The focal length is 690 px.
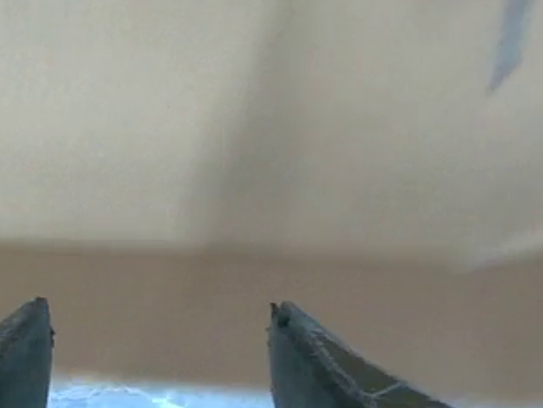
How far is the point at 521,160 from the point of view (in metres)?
0.23

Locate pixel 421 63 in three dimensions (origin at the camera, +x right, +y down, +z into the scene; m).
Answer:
(0.044, -0.042, 0.218)

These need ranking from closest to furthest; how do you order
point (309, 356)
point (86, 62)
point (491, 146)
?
point (309, 356)
point (86, 62)
point (491, 146)

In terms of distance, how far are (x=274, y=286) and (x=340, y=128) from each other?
58 mm

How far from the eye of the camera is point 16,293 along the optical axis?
0.23 m

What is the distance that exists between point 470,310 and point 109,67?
0.15 metres

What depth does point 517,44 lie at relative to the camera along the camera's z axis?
0.22 metres

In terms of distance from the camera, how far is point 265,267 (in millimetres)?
236

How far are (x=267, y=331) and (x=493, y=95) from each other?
0.11 m

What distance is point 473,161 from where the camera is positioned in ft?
0.75

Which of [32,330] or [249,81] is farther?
[249,81]

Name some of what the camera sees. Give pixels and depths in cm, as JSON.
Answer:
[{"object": "slotted cardboard panel", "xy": [132, 32], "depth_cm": 20.6}]

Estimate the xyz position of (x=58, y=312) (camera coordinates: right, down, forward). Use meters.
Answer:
(-0.076, 0.039, 0.236)

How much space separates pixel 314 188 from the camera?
0.748ft

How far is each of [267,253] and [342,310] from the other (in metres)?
0.04

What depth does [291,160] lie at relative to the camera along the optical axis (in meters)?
0.22

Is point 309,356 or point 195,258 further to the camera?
point 195,258

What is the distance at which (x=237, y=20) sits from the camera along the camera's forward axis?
0.683 feet
